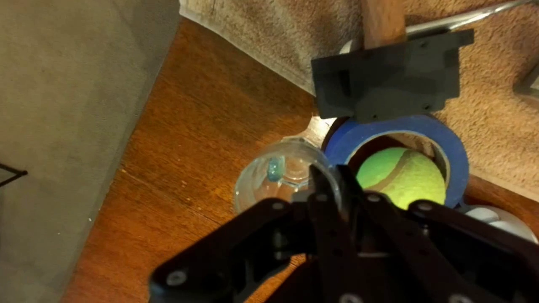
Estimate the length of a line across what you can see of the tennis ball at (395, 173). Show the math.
Real size ≈ 5.9 cm
Endpoints: (367, 158), (444, 198)
Apparent size = √((444 - 367)² + (198 - 158)²) = 87 px
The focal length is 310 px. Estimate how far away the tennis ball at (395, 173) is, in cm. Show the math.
Depth = focal length · real size / apparent size = 310 · 5.9 / 87 = 21.0 cm
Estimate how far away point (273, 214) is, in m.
0.115
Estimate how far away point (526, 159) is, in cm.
24.3
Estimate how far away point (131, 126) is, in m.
1.080
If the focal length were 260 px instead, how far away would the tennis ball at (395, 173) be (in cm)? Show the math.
Depth = focal length · real size / apparent size = 260 · 5.9 / 87 = 17.6 cm
